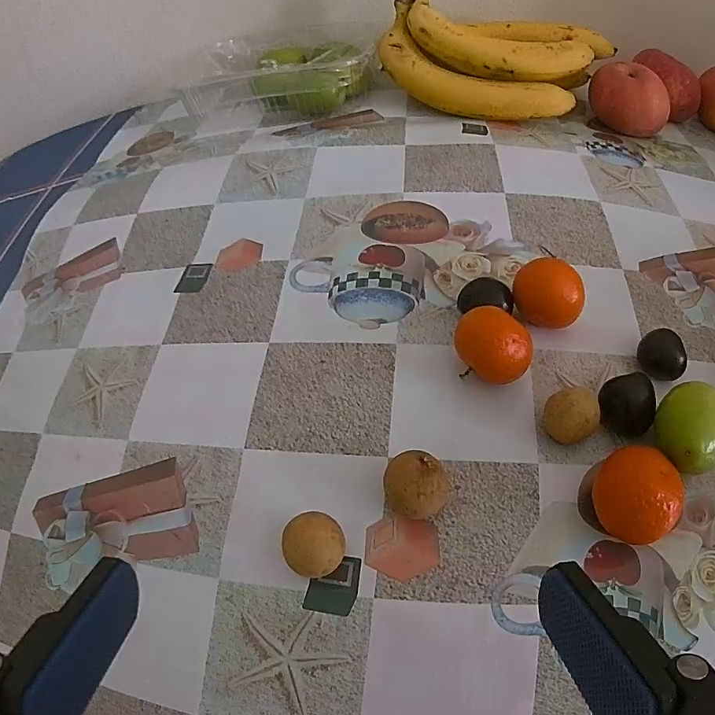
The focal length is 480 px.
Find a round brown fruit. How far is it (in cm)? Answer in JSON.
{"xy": [414, 482], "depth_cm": 17.8}
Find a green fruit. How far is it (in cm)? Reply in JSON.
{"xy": [694, 418], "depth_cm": 15.4}
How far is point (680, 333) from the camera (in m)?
0.21
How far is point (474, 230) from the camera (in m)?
0.27
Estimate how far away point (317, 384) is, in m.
0.23
